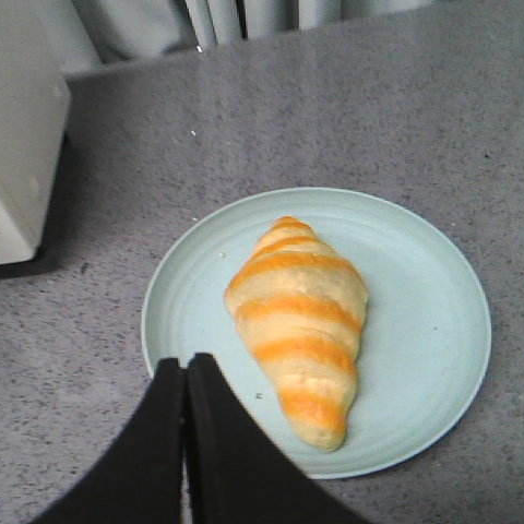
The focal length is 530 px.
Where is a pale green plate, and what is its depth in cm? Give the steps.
Position in the image: (425, 343)
Opposite edges: (190, 229), (463, 412)
Size in pixels = √((463 - 190)² + (412 - 229)²) = 329 px
Actual size ≈ 19.6 cm
Distance from the camera = focal length × actual size / size in pixels = 530 × 19.6 / 329 = 31.6 cm
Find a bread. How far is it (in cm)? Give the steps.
Position in the image: (297, 297)
Opposite edges: (261, 236), (353, 399)
Size in pixels = √((353 - 261)² + (399 - 236)²) = 187 px
Actual size ≈ 11.5 cm
Distance from the camera = focal length × actual size / size in pixels = 530 × 11.5 / 187 = 32.6 cm
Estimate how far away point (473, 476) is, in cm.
26.8
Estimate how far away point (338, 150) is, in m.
0.438
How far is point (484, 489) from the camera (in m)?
0.264
